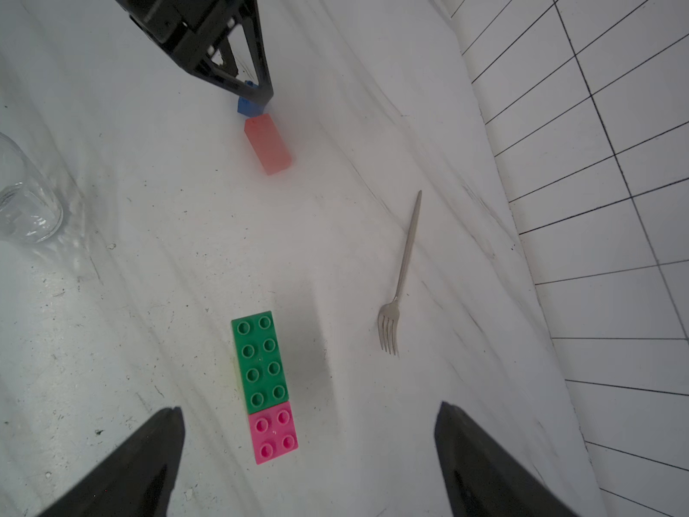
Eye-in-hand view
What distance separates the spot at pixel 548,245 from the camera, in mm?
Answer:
about 471 millimetres
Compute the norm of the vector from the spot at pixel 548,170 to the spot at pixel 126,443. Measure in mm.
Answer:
about 547 millimetres
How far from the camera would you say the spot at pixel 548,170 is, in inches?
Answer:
about 18.1 inches
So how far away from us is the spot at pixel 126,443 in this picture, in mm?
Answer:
about 69 millimetres
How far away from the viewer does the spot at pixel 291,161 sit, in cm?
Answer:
about 36.3 centimetres
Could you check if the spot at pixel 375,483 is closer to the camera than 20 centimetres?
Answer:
nope
